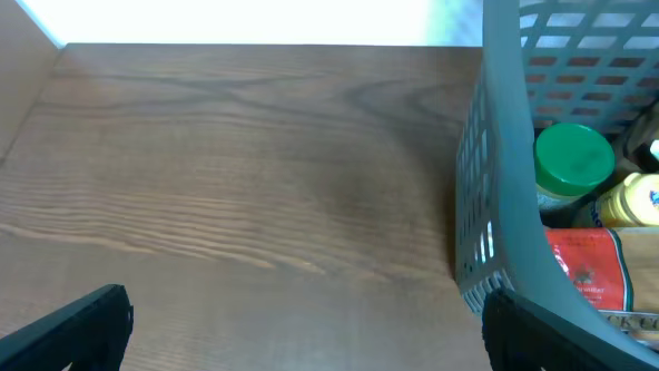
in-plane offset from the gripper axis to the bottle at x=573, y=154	right: 25 cm / down: 5 cm
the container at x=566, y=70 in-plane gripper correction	right: 25 cm / up: 1 cm
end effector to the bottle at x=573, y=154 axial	24 cm
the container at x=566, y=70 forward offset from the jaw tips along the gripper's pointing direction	28 cm
